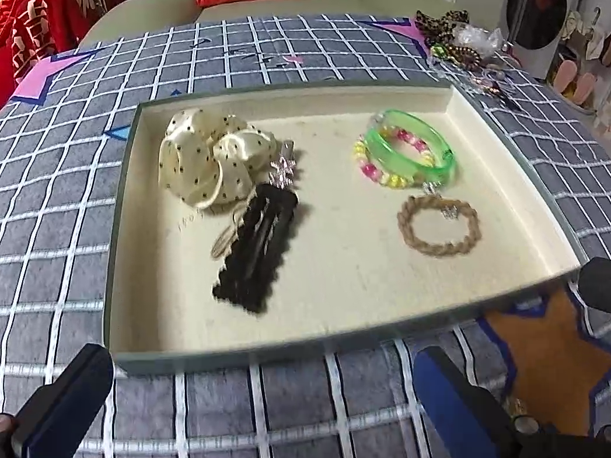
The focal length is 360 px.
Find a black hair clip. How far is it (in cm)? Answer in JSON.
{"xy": [252, 262], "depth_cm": 20.2}
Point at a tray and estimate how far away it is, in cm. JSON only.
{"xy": [349, 286], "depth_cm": 20.2}
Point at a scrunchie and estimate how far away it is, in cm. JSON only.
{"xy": [213, 172], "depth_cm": 21.9}
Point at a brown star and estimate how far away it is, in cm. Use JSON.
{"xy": [560, 364], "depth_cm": 16.2}
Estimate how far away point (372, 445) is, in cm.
15.2
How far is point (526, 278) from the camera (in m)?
0.20
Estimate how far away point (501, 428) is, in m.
0.06
